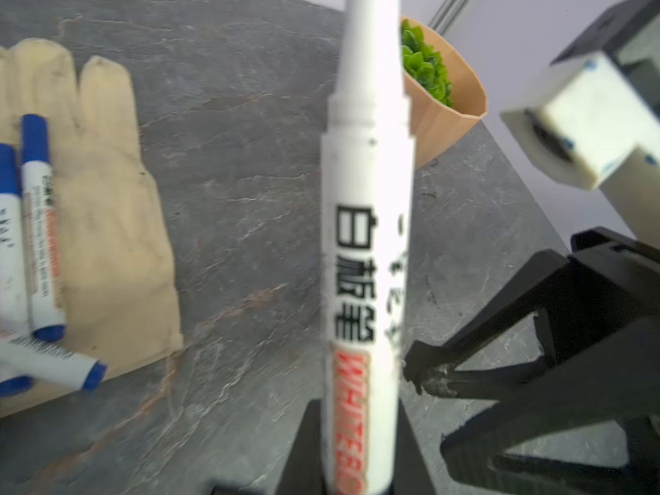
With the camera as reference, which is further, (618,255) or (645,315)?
(618,255)

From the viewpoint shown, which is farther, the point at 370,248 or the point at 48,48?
the point at 48,48

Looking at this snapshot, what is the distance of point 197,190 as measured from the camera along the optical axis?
284 mm

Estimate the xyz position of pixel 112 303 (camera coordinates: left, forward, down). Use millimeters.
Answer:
(130, 216, 31)

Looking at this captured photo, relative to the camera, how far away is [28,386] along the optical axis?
17.9 cm

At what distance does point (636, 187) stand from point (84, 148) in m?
0.309

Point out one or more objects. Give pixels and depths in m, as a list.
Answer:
- white pen [366,191]: 0.046 m

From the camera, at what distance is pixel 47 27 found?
287 mm

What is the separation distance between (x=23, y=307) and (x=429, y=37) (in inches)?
15.88

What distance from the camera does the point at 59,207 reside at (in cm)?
22.4

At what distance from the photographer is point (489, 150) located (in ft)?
1.879

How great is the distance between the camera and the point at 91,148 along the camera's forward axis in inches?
9.83

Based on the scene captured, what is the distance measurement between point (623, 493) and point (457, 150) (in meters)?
0.477

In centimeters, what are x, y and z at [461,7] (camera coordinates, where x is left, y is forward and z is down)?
(-27.5, 66.7, -46.6)

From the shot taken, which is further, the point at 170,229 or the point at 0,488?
the point at 170,229

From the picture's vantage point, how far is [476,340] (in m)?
0.143

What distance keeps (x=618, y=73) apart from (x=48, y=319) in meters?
0.259

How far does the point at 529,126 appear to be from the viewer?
9.9cm
